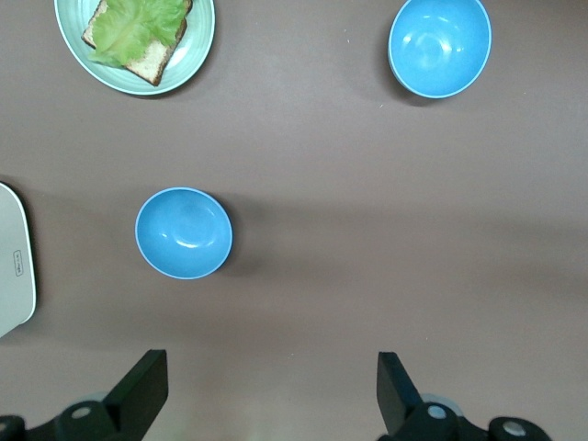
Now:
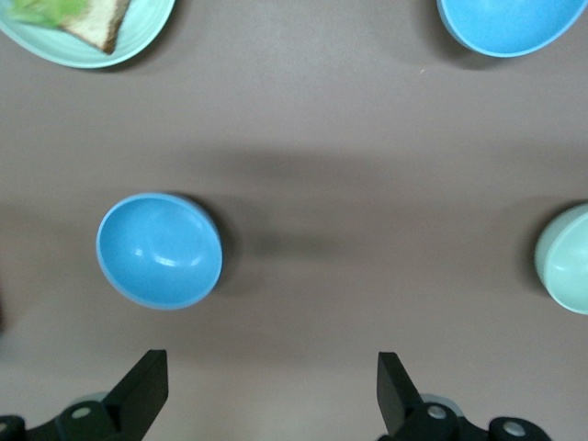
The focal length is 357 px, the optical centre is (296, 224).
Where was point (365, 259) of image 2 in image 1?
[341, 246]
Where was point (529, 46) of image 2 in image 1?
[451, 91]
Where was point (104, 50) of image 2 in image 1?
[153, 83]
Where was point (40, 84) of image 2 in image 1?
[101, 105]
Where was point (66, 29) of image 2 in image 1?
[128, 68]
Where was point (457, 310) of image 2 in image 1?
[414, 290]
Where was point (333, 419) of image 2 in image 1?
[315, 388]
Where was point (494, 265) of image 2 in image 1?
[440, 253]
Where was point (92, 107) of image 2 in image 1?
[137, 123]
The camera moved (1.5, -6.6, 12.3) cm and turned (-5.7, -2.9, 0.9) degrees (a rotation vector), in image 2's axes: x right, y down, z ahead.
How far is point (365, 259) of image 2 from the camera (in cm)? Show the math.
Same point in image 1: (341, 246)
Lens distortion: small
Without the rotation = (341, 246) rotated by (5.7, 2.9, -0.9) degrees = (360, 210)
Parallax in y = 210 - 259 = -49 px
Pixels from centre = 210 - 224 = -14 px
Depth = (focal length · move down - pixels from centre · move ahead) / parallax = (357 · (-6.6) - (-14) · 12.3) / (-49) = (-2356.2 - (-172.2)) / (-49) = -2184 / (-49) = 44.6 cm
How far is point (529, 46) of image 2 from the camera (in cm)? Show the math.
Same point in image 1: (451, 91)
Lens distortion: small
Without the rotation = (451, 91) rotated by (5.7, 2.9, -0.9) degrees = (478, 42)
Parallax in x = 478 - 529 = -51 px
Pixels from centre = 478 - 296 = 182 px
Depth = (focal length · move right - pixels from centre · move ahead) / parallax = (357 · 1.5 - 182 · 12.3) / (-51) = (535.5 - 2238.6) / (-51) = -1703.1 / (-51) = 33.4 cm
